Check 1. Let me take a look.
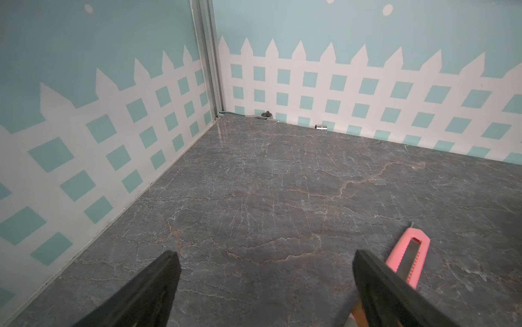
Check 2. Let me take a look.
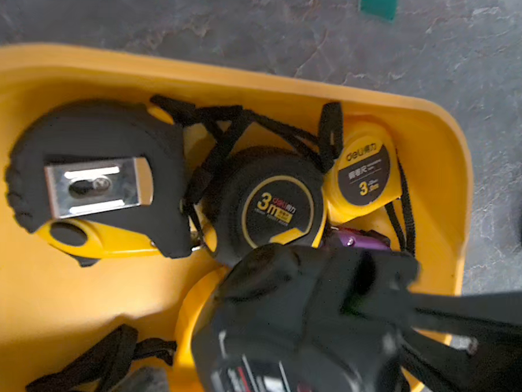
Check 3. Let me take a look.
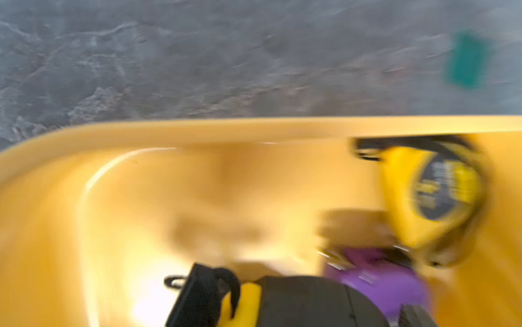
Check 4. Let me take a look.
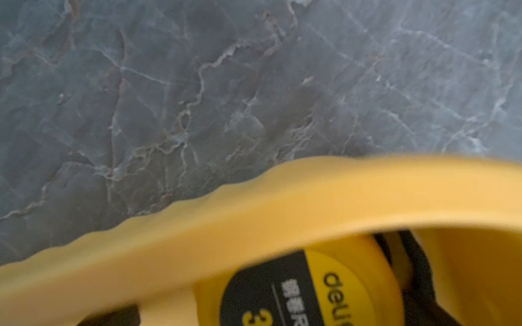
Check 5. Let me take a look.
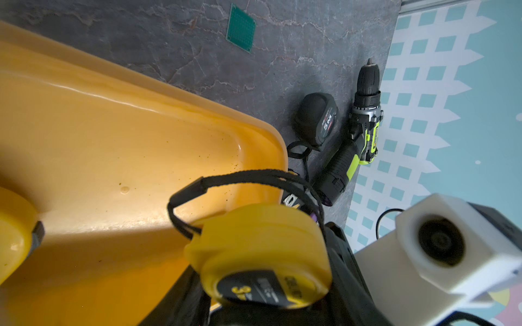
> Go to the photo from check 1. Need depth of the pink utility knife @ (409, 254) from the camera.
20.1cm
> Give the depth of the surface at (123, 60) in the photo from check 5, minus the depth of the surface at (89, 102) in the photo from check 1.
-10.8cm
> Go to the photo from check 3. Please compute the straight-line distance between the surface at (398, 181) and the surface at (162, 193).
12.2cm
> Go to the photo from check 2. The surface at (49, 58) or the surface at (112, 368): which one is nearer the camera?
The surface at (49, 58)
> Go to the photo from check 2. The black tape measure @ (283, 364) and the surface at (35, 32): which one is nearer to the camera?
The black tape measure @ (283, 364)
